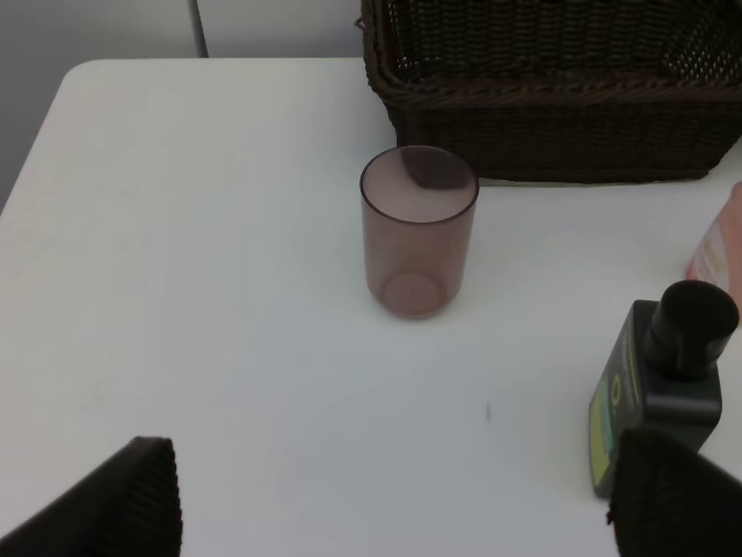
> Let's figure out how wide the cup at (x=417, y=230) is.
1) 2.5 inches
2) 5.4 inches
1)
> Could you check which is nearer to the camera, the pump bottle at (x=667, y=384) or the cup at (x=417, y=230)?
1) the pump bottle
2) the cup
1)
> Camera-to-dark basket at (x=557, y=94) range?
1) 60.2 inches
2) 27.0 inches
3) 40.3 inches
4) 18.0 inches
4)
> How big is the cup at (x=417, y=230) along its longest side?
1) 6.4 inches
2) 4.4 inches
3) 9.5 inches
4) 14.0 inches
2)
